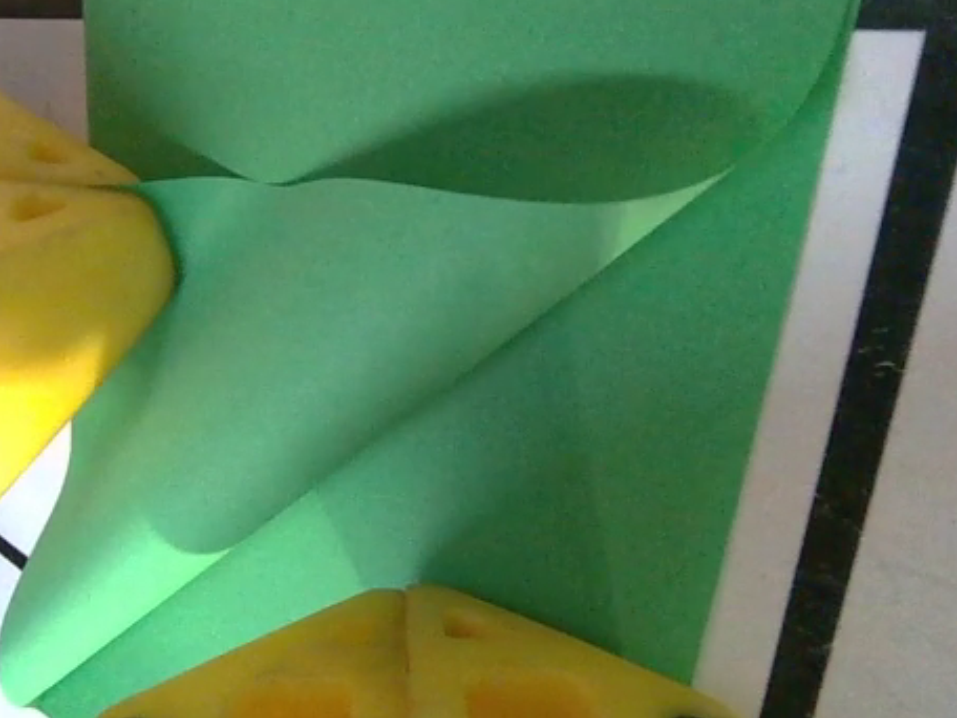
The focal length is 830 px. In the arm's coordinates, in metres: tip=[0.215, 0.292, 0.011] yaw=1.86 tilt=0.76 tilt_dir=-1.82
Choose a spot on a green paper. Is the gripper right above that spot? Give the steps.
Green paper: pixel (418, 66)
Spot straight below the gripper: (420, 625)
Offset right in the image ~ 0.004 m
Offset up in the image ~ 0.062 m
Image right, in the arm's axes = (cos(yaw), sin(yaw)) = (cos(1.86), sin(1.86)) = (-0.285, 0.958)
Image up, in the arm's axes = (-sin(yaw), cos(yaw)) = (-0.958, -0.285)
Move = offset right * image right + offset up * image up = 0.004 * (-0.285, 0.958) + 0.062 * (-0.958, -0.285) = (-0.061, -0.014) m
New position = tip + move = (0.215, 0.292) + (-0.061, -0.014) = (0.154, 0.278) m
Length of the move = sqrt((-0.061)**2 + (-0.014)**2) = 0.063 m
Lined up (within 0.02 m)? 0.063 >= 0.02, so no
